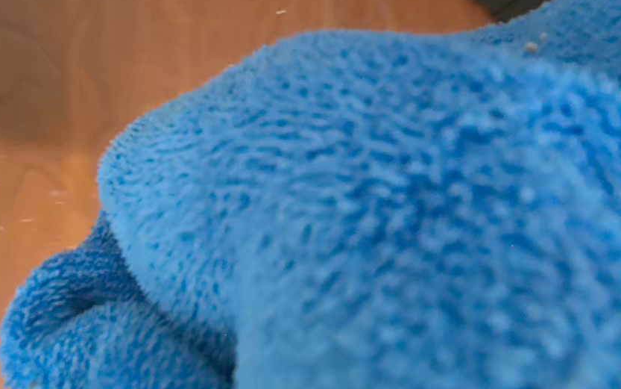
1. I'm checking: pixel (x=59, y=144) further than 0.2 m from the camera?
Yes.
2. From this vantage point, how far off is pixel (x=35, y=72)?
0.273 m.
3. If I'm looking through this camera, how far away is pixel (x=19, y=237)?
0.260 m.
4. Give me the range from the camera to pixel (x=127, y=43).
0.288 m.
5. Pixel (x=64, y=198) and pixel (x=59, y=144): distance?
0.027 m.
